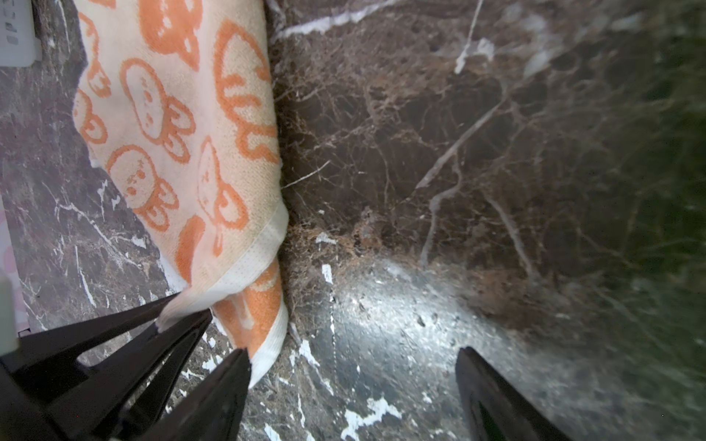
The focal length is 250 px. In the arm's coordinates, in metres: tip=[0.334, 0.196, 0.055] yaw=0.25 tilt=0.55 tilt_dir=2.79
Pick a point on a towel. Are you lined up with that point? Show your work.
Towel: pixel (175, 106)
Spot straight below the gripper: (385, 308)
Gap right in the picture ≈ -0.134 m
Gap up in the picture ≈ 0.106 m
Picture right, in the arm's axes = (cos(yaw), sin(yaw)) = (cos(0.25), sin(0.25)) = (0.969, 0.247)
Picture up, in the arm's axes = (-sin(yaw), cos(yaw)) = (-0.247, 0.969)
Move = gap right * picture right + gap up * picture up = -0.134 * (0.969, 0.247) + 0.106 * (-0.247, 0.969) = (-0.156, 0.070) m
New position = tip + move = (0.334, 0.196) + (-0.156, 0.070) = (0.178, 0.266) m
Distance to move = sqrt((-0.156)^2 + 0.070^2) = 0.171 m
Lined up (within 0.02 m)? 0.171 >= 0.02, so no
